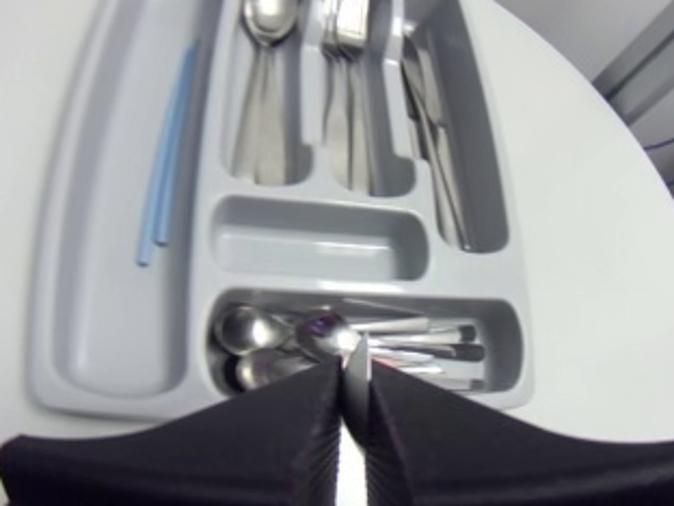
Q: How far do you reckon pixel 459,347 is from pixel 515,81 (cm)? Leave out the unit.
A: 28.9
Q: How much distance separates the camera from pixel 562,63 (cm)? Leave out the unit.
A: 49.0
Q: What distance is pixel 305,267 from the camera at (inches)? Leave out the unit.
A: 11.5
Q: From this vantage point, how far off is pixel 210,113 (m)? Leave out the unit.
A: 0.270
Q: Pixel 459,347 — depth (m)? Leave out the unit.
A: 0.305
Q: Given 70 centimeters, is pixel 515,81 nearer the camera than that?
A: Yes.
